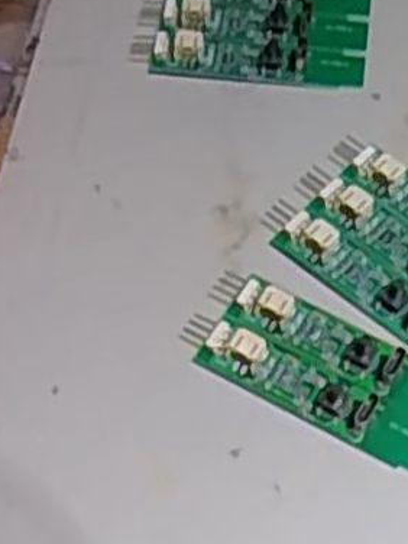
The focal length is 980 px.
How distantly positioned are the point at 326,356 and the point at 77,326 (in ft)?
0.21

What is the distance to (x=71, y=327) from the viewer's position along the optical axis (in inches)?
9.82

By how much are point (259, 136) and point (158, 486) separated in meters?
0.10

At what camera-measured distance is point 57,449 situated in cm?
23.3

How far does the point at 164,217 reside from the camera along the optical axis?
26.4cm

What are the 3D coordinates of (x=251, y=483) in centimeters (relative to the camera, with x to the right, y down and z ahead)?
(1.1, 4.9, 22.5)

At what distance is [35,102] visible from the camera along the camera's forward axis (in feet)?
0.94

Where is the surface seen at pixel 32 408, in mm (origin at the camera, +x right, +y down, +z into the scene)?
(-42, 33, 239)

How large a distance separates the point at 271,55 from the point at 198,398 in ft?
0.35

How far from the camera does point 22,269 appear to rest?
262 millimetres

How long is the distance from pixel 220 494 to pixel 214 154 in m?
0.10

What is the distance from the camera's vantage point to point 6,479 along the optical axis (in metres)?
0.23

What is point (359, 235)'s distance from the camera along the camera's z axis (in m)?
0.25

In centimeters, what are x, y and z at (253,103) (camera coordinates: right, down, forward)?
(1.5, -4.8, 28.3)

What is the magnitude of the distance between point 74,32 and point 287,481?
0.15m

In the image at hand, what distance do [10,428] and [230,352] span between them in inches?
2.21

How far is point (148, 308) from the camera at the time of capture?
0.25 meters

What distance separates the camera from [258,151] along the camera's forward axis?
0.892 ft
